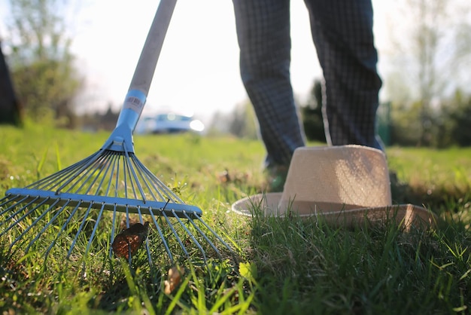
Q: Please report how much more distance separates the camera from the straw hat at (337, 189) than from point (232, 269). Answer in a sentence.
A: The difference in camera distance, the straw hat at (337, 189) minus point (232, 269), is 24.2 centimeters.
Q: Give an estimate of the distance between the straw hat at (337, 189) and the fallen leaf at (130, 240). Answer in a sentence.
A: A straight line from the straw hat at (337, 189) to the fallen leaf at (130, 240) would be 39.9 centimeters long.
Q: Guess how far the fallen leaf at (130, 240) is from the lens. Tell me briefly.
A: The fallen leaf at (130, 240) sits 94.4 centimeters from the camera.
